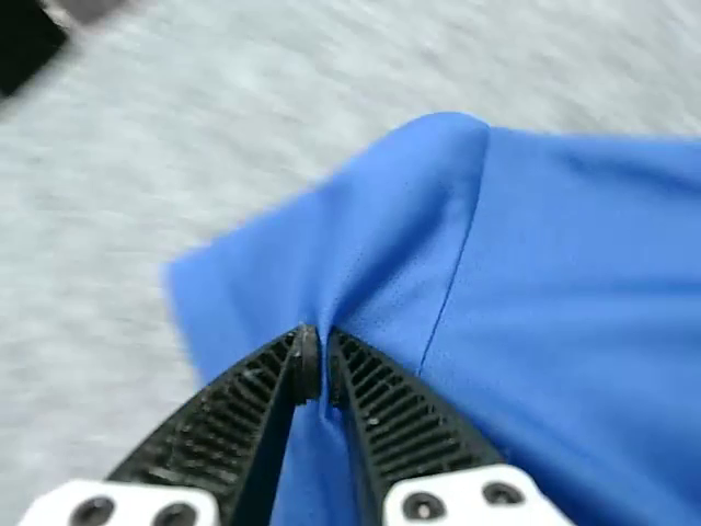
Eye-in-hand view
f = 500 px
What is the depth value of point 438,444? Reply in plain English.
The depth at point 438,444 is 8.8 cm.

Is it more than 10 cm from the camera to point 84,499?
No

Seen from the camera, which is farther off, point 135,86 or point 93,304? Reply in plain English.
From the camera's viewpoint, the farther of point 135,86 and point 93,304 is point 135,86.

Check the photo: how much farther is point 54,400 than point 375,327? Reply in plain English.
The additional distance from the camera to point 54,400, beyond point 375,327, is 4.6 cm.

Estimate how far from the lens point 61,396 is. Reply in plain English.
Point 61,396 sits 20.2 cm from the camera.

